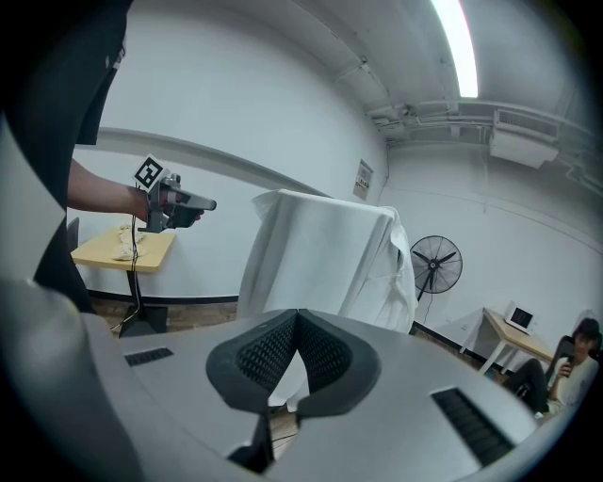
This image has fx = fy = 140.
Question: Which of the surface at <427, 193> and the surface at <286, 151> is at the front, depth-wise?
Answer: surface at <286, 151>

Question: Which of the surface at <402, 145> and the surface at <203, 261> is at the front, depth-wise?
Answer: surface at <203, 261>

Question: Estimate the distance from the camera to the surface at <210, 174>. Measure in centimeters. No need to be exact. Digits only.
Answer: 103

